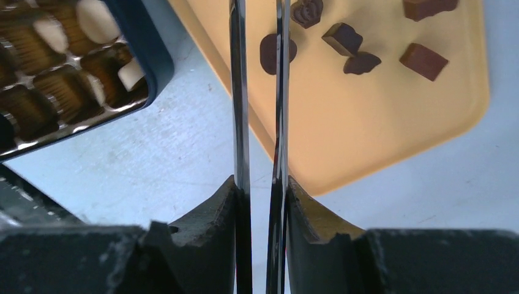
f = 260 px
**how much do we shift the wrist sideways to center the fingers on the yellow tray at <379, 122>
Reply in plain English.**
From here, 126 mm to the right.

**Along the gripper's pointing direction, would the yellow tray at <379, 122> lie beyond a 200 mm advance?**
no

